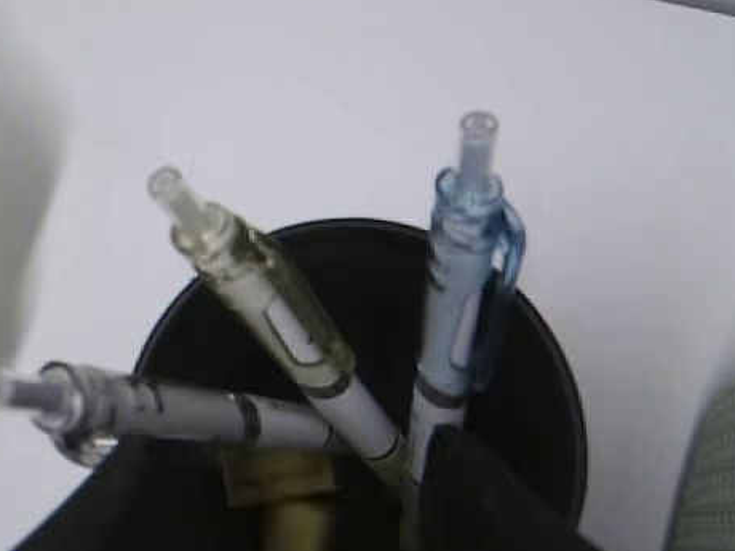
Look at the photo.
Own-frame vertical end effector shift toward the small tan block @ (x=290, y=510): Down
the small tan block @ (x=290, y=510) forward distance from tips along the approach axis: 5 cm
